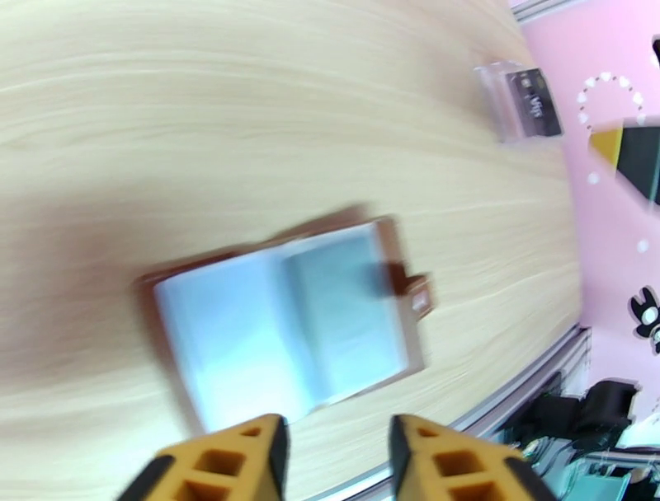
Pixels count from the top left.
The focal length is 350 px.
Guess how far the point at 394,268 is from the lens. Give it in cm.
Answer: Around 21.1 centimeters.
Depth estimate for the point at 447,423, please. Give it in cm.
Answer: 26.9 centimeters or so.
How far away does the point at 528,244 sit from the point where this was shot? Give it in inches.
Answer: 14.8 inches from the camera.
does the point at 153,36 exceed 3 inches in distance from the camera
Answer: yes
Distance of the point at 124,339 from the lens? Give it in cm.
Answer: Its depth is about 14.4 centimeters.
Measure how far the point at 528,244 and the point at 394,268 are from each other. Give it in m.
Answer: I get 0.260 meters.
